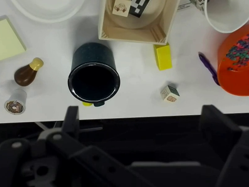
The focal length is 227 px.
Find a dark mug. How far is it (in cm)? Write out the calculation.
Location: (93, 75)
Edges: (89, 103), (102, 43)
Size in pixels = sqrt((102 - 89)^2 + (103 - 43)^2) = 61 px
Actual size ≈ 12.9 cm
Distance = focal length * actual size / size in pixels = 227 * 12.9 / 61 = 48.0 cm
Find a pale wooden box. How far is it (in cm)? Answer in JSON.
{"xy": [133, 35], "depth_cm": 45.2}
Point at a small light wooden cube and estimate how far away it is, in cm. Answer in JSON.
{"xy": [121, 5], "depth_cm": 41.6}
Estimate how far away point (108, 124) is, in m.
1.584
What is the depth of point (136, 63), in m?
0.536
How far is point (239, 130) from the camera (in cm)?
12.3
